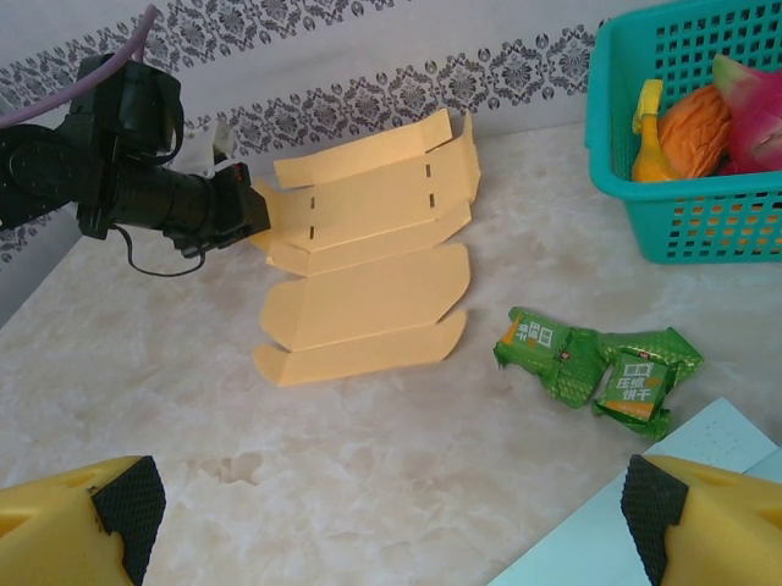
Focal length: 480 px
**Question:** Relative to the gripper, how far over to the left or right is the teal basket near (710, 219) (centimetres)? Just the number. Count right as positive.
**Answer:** 21.4

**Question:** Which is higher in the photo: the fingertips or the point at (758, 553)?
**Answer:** the fingertips

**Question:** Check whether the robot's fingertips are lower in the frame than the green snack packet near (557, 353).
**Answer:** yes

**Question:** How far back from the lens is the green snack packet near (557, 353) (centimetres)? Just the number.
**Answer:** 33.9

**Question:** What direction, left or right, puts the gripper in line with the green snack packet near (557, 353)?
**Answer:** right

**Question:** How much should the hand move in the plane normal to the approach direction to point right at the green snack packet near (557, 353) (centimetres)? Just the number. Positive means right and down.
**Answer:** [11.8, 11.0]

